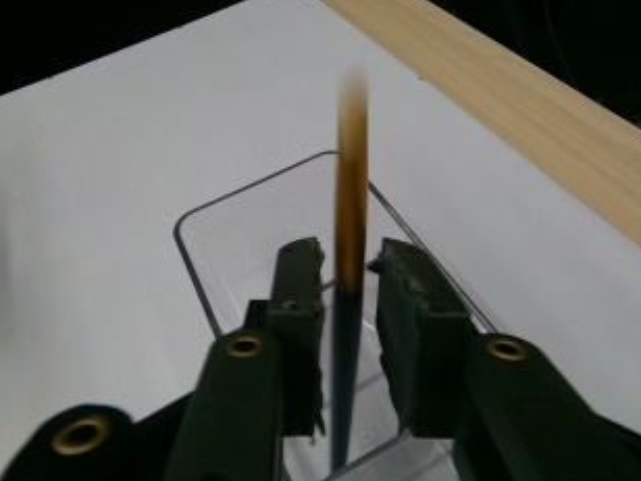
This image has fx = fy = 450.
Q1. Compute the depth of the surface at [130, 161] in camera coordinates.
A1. About 31.6 cm from the camera.

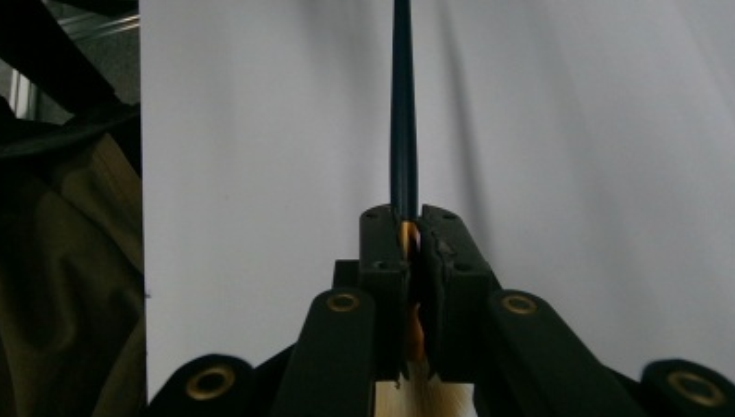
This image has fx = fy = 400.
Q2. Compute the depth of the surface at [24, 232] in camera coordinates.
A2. About 27.1 cm from the camera.

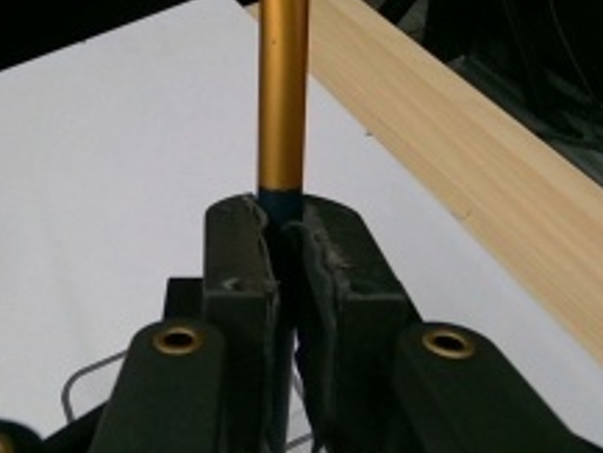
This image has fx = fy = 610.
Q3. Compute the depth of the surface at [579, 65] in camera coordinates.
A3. About 134.0 cm from the camera.

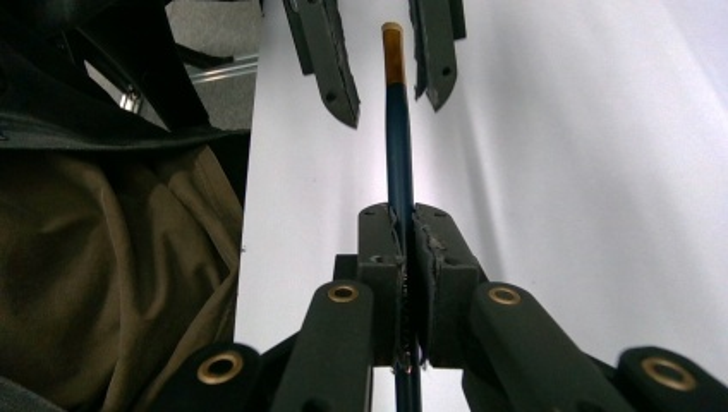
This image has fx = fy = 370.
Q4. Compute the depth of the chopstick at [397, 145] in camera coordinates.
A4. About 9.5 cm from the camera.

